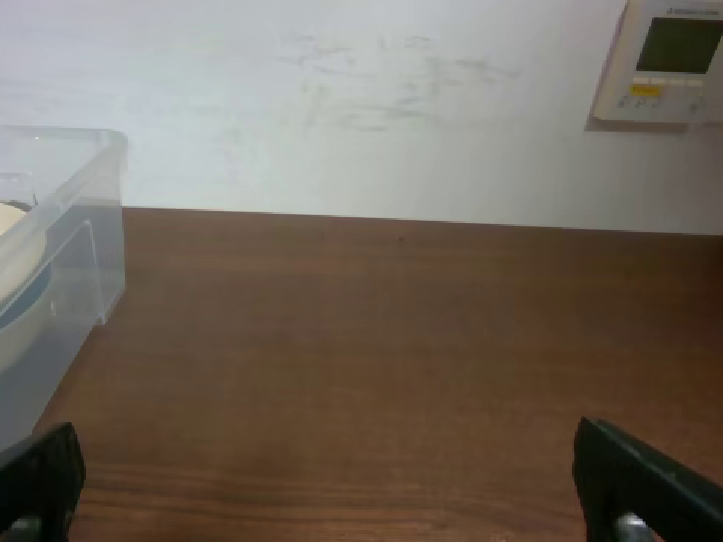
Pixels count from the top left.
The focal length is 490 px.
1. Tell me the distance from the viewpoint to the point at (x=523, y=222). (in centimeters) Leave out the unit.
64.4
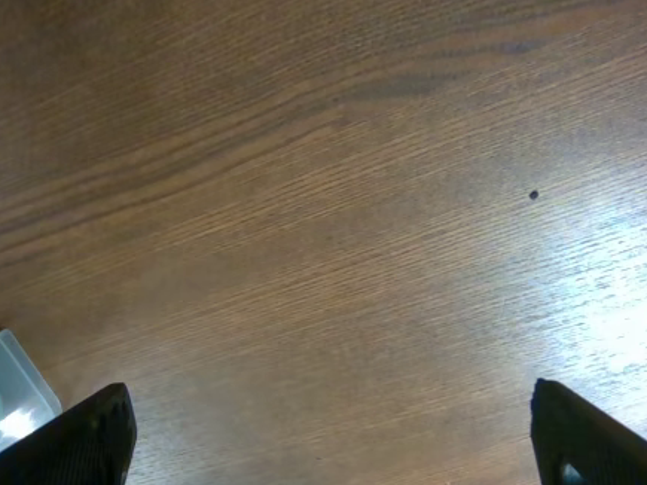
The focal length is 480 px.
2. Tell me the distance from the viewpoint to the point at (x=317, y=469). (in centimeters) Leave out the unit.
31.8
